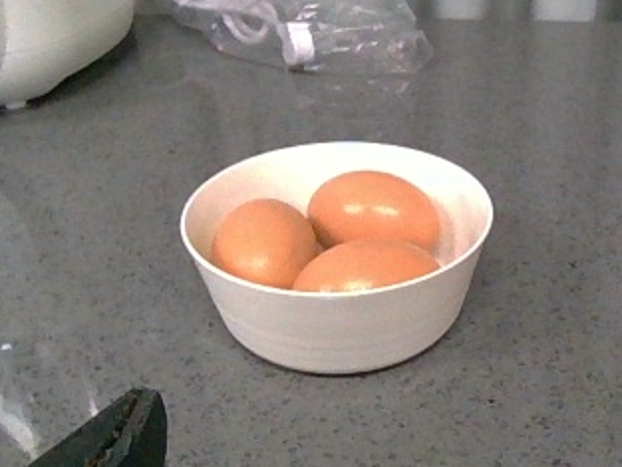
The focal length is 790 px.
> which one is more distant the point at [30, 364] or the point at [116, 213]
The point at [116, 213]
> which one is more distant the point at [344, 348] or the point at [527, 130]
The point at [527, 130]
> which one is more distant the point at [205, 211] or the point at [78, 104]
The point at [78, 104]
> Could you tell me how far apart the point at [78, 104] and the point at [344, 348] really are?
338 mm
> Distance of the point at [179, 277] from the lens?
356 mm
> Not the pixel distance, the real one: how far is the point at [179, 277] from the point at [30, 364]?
73 mm
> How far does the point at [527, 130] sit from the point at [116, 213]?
247 mm
